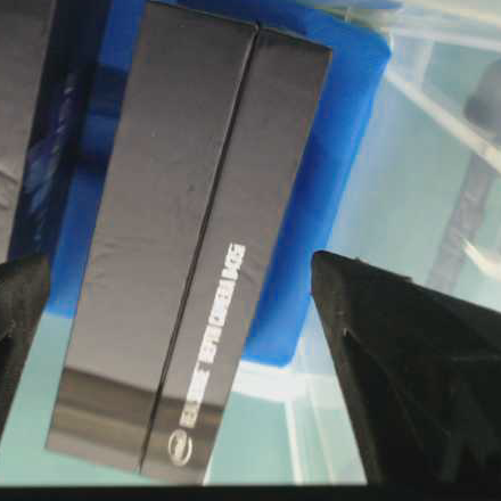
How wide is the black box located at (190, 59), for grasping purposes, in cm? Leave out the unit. 3.1
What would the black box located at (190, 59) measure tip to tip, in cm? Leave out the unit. 14.3
